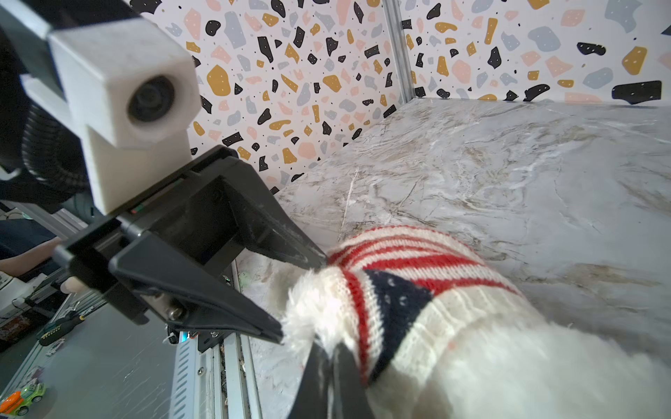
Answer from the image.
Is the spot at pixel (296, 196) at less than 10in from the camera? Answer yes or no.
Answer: No
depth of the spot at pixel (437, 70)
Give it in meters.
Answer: About 0.706m
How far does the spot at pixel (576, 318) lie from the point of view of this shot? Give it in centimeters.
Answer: About 22.6cm
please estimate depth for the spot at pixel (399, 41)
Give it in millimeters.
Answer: About 745mm
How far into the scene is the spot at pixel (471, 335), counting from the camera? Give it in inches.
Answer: About 3.1in
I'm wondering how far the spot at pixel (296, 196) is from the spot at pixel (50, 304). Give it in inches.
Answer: About 40.1in
